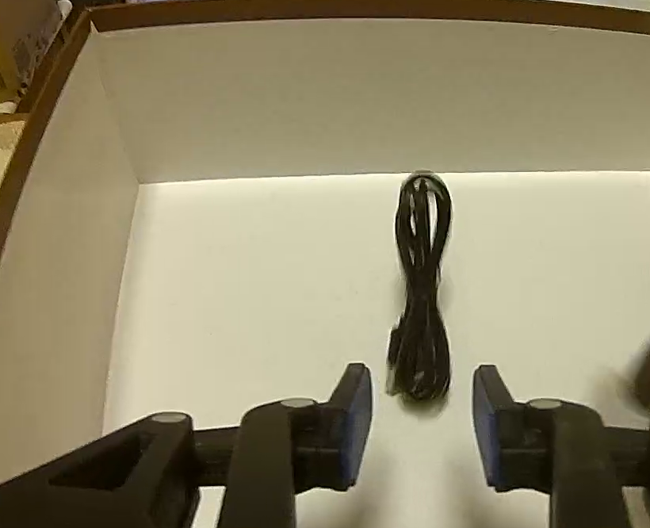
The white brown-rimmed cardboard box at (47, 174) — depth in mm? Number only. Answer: 207
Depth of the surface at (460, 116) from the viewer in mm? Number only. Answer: 291
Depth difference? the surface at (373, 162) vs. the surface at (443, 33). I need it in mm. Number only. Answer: 71
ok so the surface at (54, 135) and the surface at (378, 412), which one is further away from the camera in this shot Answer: surface at (378, 412)
